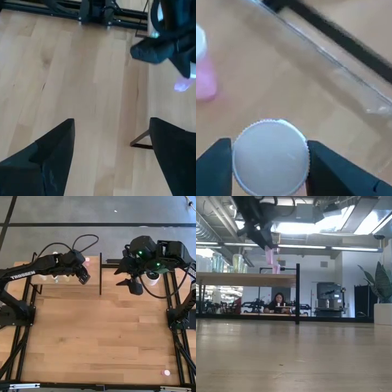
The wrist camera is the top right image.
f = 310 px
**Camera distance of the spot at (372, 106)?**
about 8.7 inches

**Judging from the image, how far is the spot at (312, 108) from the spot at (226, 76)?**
about 2.6 inches

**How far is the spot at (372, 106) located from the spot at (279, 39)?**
about 3.3 inches

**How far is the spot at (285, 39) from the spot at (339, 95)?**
about 2.3 inches

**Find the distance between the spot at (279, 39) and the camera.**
about 9.3 inches

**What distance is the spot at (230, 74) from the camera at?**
about 8.7 inches

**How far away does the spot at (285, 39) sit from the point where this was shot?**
about 9.3 inches

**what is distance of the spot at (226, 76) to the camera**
about 8.7 inches

